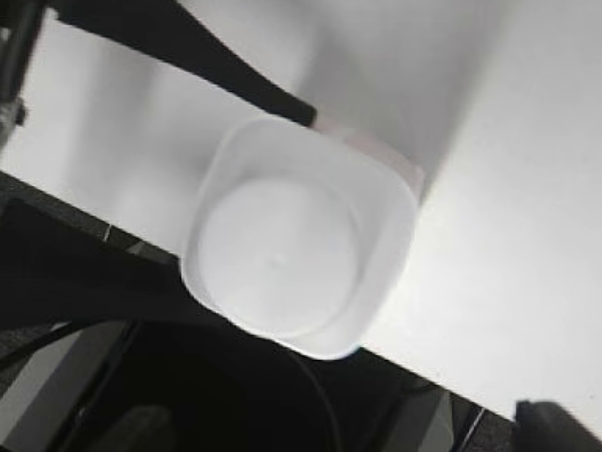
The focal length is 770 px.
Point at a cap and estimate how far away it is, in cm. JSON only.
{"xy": [277, 260], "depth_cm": 18.5}
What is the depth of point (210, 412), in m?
0.608
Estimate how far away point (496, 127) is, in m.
0.286
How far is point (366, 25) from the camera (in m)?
0.283
